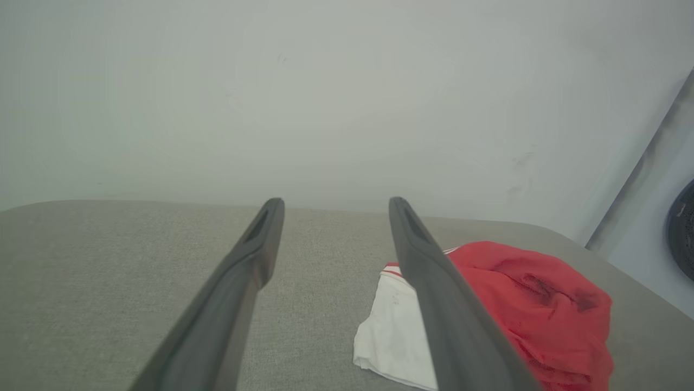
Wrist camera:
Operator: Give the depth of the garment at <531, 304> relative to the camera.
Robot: approx. 26.0 cm
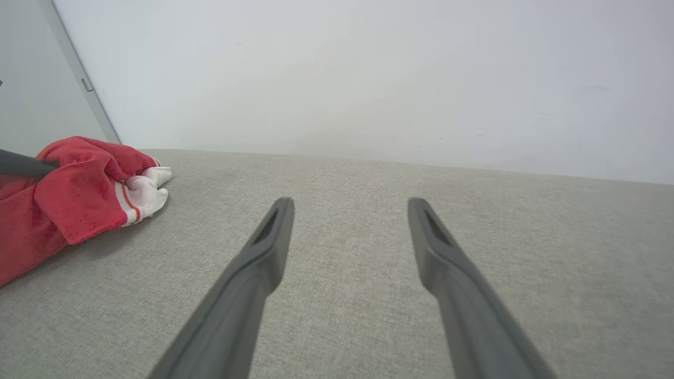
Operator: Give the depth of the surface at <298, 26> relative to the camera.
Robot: approx. 54.2 cm
